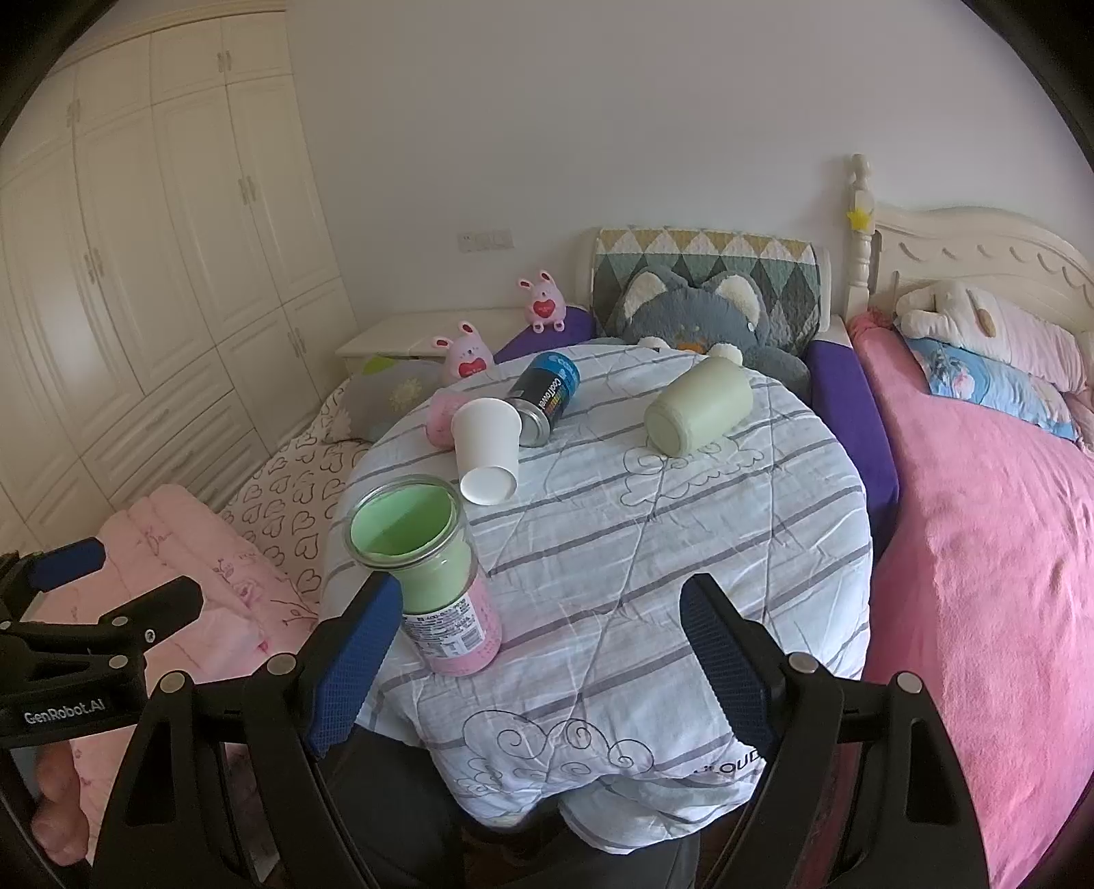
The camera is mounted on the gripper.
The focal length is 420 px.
Tracing a straight line with your finger from the white paper cup @ 487,445 toward the pale green cup @ 697,414, do you move right or left?
1. right
2. left
Answer: 1
Suppose this photo were printed on window glass so it reads correctly from indoors. Seen from outdoors, is the small pink cup @ 439,417 to the left or right of the pale green cup @ 697,414?
1. right
2. left
Answer: 1
